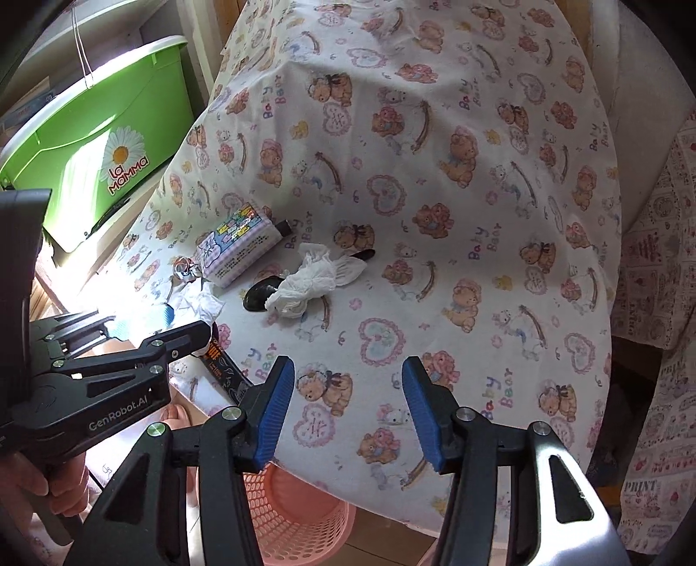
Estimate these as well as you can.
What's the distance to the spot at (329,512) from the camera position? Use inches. 16.3 inches
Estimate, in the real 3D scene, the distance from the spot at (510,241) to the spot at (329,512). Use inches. 22.4 inches
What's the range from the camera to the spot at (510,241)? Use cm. 18.9 centimetres
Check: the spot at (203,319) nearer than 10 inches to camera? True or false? true
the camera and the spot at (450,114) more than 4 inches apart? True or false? true
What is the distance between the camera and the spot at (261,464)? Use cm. 6.1 centimetres
